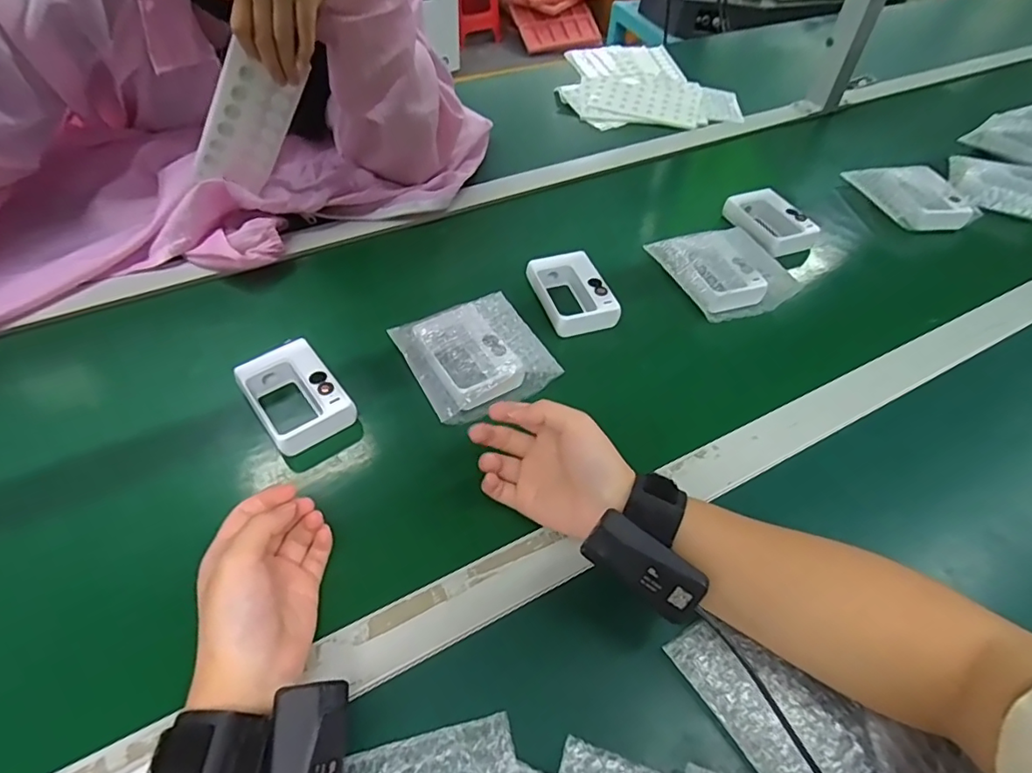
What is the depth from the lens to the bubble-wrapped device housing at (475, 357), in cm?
49.2
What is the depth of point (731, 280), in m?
0.565
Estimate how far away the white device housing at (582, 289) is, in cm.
55.3
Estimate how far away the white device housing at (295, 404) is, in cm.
46.0
